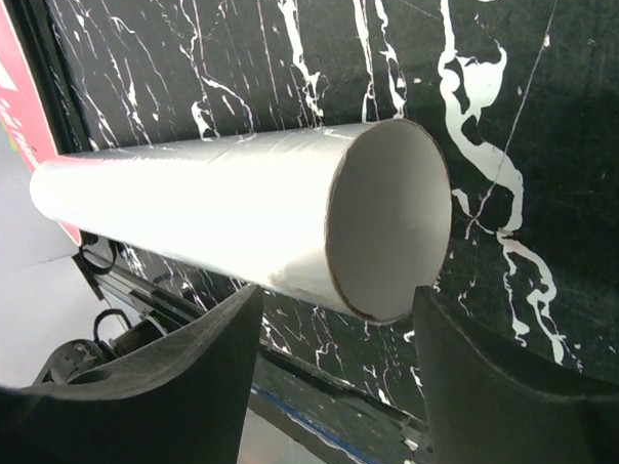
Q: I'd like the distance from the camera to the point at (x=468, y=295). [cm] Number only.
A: 18.2
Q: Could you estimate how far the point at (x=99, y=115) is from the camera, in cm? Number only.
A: 37.6
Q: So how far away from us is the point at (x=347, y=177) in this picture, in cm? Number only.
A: 12.8
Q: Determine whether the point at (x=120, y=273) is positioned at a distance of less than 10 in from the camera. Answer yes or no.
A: no
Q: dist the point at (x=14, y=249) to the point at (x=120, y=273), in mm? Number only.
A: 222
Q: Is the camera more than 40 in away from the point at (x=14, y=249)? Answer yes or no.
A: no
